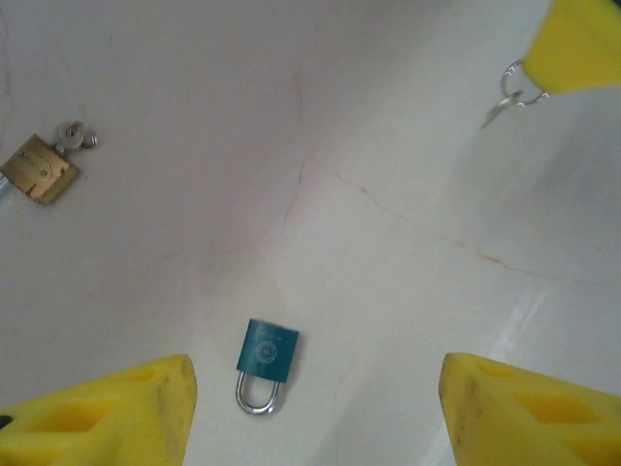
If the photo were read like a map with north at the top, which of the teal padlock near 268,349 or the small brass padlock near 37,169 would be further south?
the teal padlock
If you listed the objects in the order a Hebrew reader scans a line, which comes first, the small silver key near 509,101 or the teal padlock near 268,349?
the small silver key
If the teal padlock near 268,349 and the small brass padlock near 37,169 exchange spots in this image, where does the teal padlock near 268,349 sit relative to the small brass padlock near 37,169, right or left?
left
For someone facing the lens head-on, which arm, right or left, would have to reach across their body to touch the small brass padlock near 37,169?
left
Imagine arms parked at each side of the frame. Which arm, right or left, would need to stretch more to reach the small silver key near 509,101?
left
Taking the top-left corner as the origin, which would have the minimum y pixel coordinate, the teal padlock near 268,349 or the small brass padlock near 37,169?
the small brass padlock
